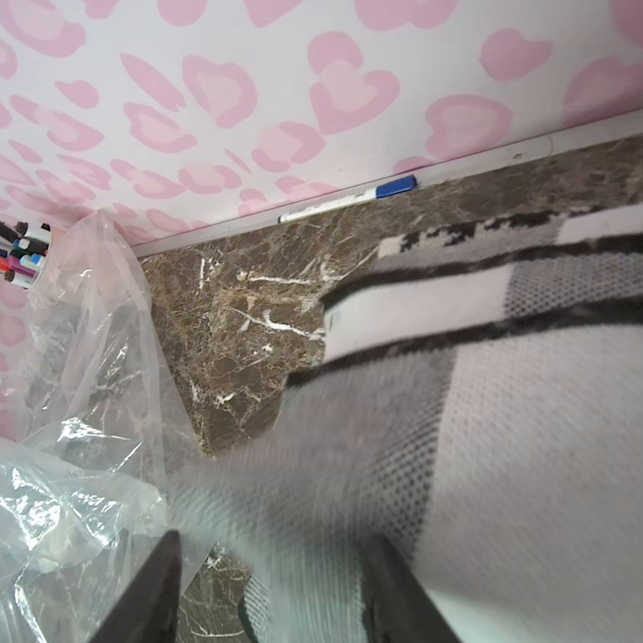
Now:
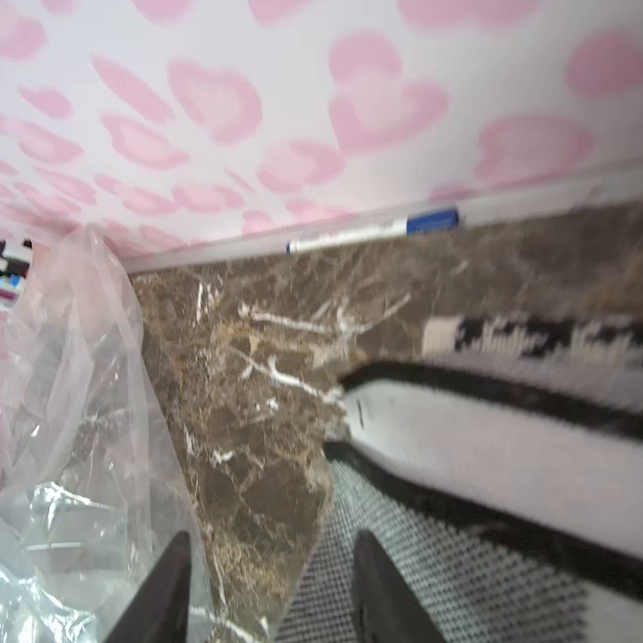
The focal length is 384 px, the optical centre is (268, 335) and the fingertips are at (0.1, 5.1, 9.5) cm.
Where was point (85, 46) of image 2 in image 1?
[116, 44]
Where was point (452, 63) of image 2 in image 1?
[401, 55]
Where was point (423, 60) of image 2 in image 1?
[379, 53]
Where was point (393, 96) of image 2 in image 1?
[359, 83]
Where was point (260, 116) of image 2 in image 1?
[255, 102]
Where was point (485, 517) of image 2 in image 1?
[400, 342]
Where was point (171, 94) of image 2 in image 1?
[184, 85]
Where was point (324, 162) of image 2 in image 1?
[308, 140]
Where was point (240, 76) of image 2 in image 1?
[240, 68]
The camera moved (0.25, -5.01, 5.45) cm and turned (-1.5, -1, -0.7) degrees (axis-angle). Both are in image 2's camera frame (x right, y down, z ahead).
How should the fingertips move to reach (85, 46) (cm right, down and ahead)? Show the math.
Same point in image 1: (116, 44)
Lens distortion: small
With the camera's turn undone = (116, 44) rotated by (1.5, 1, 0.7) degrees = (124, 28)
Disparity in x = 124 - 85 = 39 px
Pixels from centre = 124 - 268 = -144 px
Depth = (focal length * move right - pixels from centre * move ahead) / disparity = (384 * 0.25 - (-144) * 5.45) / 39 = (96 - (-784.8)) / 39 = 880.8 / 39 = 22.6 cm
Right of the camera: about -10.8 cm
Down from the camera: about -15.9 cm
Offset = (right, down, depth) - fingertips = (-10.8, -15.9, 22.6) - (0.1, 5.1, 9.5) = (-10.9, -21.0, 13.1) cm
Would the fingertips close on that exact spot? no
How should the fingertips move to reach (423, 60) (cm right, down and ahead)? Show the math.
Same point in image 1: (379, 53)
Lens distortion: small
With the camera's turn undone = (379, 53) rotated by (1.5, 1, 0.7) degrees = (392, 37)
Disparity in x = 392 - 423 = -31 px
Pixels from centre = 392 - 268 = 124 px
Depth = (focal length * move right - pixels from centre * move ahead) / disparity = (384 * 0.25 - 124 * 5.45) / (-31) = (96 - 675.8) / (-31) = -579.8 / (-31) = 18.7 cm
Right of the camera: about 7.6 cm
Down from the camera: about -12.5 cm
Offset = (right, down, depth) - fingertips = (7.6, -12.5, 18.7) - (0.1, 5.1, 9.5) = (7.5, -17.6, 9.2) cm
Would the fingertips close on that exact spot? no
